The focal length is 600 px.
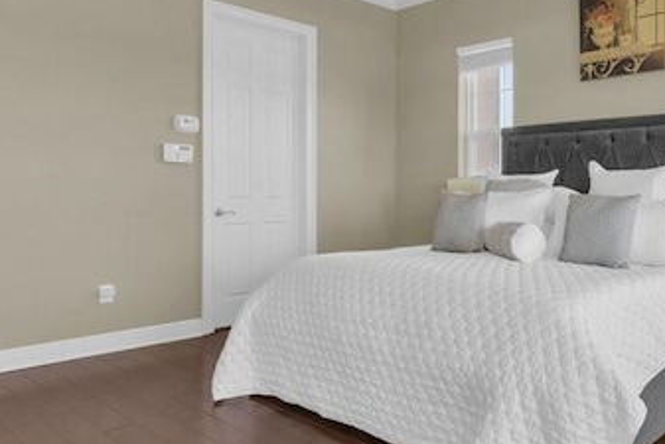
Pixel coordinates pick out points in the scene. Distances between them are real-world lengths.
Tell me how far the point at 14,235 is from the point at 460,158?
3.20 meters

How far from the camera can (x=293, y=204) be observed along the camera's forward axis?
513cm

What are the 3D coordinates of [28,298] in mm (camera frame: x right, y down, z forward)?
(-1743, 447, 3923)

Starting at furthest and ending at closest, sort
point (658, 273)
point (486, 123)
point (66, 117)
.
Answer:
1. point (486, 123)
2. point (66, 117)
3. point (658, 273)

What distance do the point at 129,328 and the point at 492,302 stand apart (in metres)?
2.89

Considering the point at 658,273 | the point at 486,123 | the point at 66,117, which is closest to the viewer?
the point at 658,273

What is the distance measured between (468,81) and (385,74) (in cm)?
88

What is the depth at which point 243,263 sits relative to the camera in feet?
16.0

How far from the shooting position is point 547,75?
4.31 m

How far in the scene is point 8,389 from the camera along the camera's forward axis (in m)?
3.52

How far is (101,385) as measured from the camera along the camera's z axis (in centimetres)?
351

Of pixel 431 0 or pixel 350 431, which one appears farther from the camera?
pixel 431 0

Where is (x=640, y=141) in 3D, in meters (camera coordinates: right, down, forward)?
(2.03, -0.53, 3.66)

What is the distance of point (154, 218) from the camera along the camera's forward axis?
4366 mm

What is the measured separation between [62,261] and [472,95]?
3.27 m

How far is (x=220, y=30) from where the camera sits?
182 inches

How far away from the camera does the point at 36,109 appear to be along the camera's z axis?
3.91 meters

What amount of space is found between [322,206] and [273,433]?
2707mm

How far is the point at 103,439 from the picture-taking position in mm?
2769

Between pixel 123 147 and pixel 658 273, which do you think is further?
pixel 123 147

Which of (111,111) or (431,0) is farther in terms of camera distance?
(431,0)

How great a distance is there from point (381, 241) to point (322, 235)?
684 mm

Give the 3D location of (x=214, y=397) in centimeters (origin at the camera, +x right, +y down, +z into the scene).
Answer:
(-56, 86, 313)
